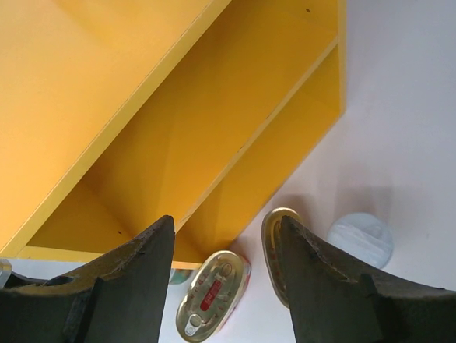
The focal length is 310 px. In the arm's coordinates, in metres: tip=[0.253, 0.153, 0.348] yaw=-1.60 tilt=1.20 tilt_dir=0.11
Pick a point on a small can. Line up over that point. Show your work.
Small can: pixel (219, 284)
Where the gripper would land: (303, 257)
Error right in the picture: about -0.122 m
Error up in the picture: about -0.039 m
Picture right, in the arm's axes = (cos(yaw), sin(yaw)) = (cos(-1.60), sin(-1.60)) = (-0.029, -1.000)
Picture up, in the arm's axes = (-sin(yaw), cos(yaw)) = (1.000, -0.029)
Move = error right * picture right + error up * picture up = -0.122 * (-0.029, -1.000) + (-0.039) * (1.000, -0.029) = (-0.035, 0.123) m
Goal = tip + move = (0.253, 0.153) + (-0.035, 0.123) = (0.218, 0.276) m
Length of the move = sqrt((-0.035)^2 + 0.123^2) = 0.128 m
Already lined up (within 0.02 m)? 0.128 >= 0.02, so no
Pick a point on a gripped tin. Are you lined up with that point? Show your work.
Gripped tin: pixel (271, 225)
Where the gripper would land: (303, 257)
Error right in the picture: about -0.040 m
Error up in the picture: about 0.046 m
Picture right, in the arm's axes = (cos(yaw), sin(yaw)) = (cos(-1.60), sin(-1.60)) = (-0.029, -1.000)
Picture up, in the arm's axes = (-sin(yaw), cos(yaw)) = (1.000, -0.029)
Move = error right * picture right + error up * picture up = -0.040 * (-0.029, -1.000) + 0.046 * (1.000, -0.029) = (0.047, 0.039) m
Goal = tip + move = (0.253, 0.153) + (0.047, 0.039) = (0.300, 0.192) m
Length of the move = sqrt(0.047^2 + 0.039^2) = 0.061 m
Lined up (within 0.02 m)? 0.061 >= 0.02, so no
